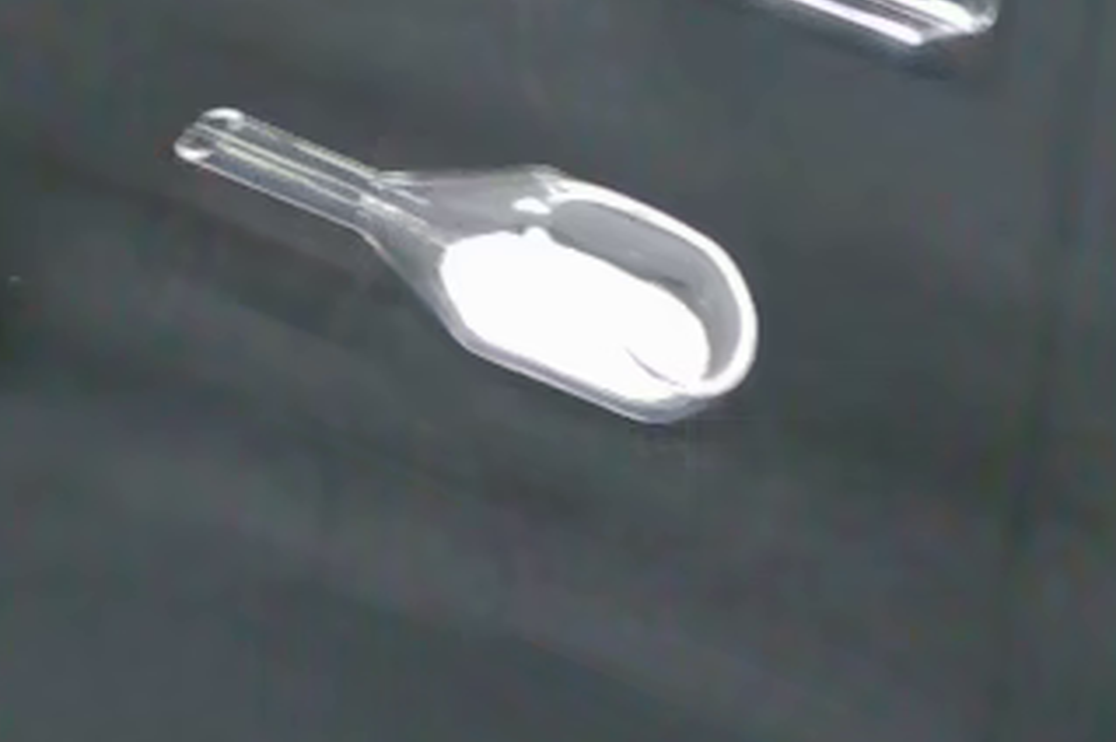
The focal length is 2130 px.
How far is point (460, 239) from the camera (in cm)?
38.2
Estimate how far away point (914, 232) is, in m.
0.415
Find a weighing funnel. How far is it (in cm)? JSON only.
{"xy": [516, 260], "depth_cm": 38.1}
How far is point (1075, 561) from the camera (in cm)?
38.6
